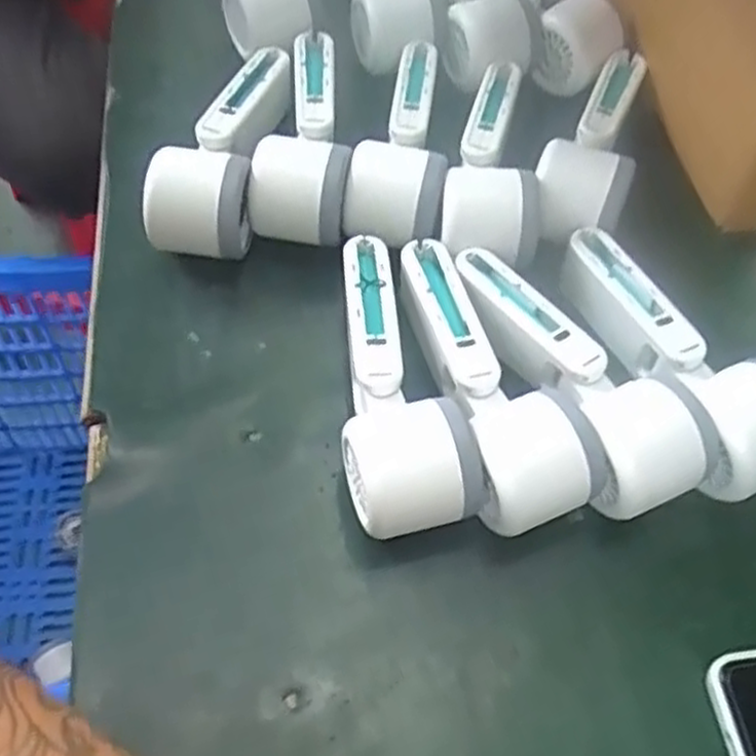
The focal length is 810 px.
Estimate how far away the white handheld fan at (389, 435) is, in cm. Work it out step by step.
Endpoints: (352, 238), (429, 529)
Physical size ≈ 15.3 cm
Size in pixels = sqrt((429 - 352)^2 + (529 - 238)^2) = 301 px
Depth = focal length * physical size / size in pixels = 810 * 15.3 / 301 = 41.2 cm
